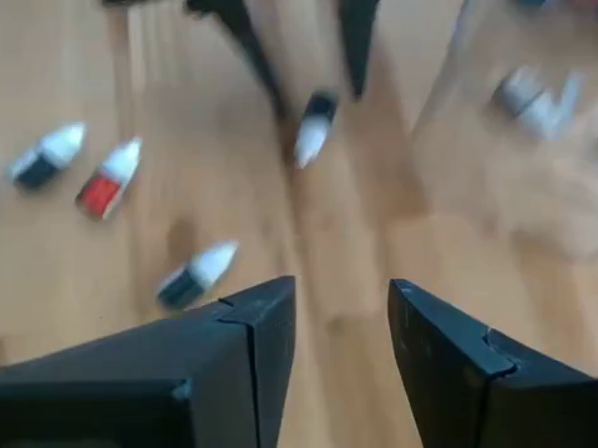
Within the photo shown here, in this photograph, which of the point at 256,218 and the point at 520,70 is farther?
the point at 520,70

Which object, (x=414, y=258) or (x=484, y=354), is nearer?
(x=484, y=354)

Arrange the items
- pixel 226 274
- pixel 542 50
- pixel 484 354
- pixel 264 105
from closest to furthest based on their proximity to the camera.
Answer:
1. pixel 484 354
2. pixel 226 274
3. pixel 264 105
4. pixel 542 50

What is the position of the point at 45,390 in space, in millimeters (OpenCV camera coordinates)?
(-22, 15, 36)

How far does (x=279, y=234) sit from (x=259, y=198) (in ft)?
0.085

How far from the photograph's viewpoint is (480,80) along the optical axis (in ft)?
0.913

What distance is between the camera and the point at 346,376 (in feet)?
0.721

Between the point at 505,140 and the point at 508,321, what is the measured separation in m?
0.119

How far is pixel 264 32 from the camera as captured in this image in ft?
0.927

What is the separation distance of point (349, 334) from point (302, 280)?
4.0 centimetres

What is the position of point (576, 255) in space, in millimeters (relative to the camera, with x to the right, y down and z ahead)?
(171, 20, 244)

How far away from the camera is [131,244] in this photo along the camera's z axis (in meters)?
0.237

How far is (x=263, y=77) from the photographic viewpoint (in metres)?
0.221

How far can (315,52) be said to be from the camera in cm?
27.9

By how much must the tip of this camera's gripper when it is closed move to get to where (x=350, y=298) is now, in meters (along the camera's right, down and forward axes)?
(0.017, 0.024, 0.123)

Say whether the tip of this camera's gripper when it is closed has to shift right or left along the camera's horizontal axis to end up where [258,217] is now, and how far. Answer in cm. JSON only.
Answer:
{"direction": "left", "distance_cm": 3.7}

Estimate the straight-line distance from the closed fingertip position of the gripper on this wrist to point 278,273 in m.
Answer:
0.129

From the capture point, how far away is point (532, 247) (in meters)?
0.245

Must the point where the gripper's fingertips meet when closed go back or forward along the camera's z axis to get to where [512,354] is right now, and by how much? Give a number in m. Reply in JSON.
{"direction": "back", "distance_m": 0.045}

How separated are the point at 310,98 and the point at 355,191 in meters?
0.065

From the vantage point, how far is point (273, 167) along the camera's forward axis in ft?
0.832

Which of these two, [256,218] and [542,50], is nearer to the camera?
[256,218]

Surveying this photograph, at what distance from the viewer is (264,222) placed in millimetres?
243

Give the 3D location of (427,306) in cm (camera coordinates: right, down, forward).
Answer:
(2.8, 1.8, 8.5)

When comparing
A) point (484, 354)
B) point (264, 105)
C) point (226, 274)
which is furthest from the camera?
point (264, 105)

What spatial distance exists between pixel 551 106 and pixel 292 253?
0.207 m

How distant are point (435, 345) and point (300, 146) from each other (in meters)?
0.186
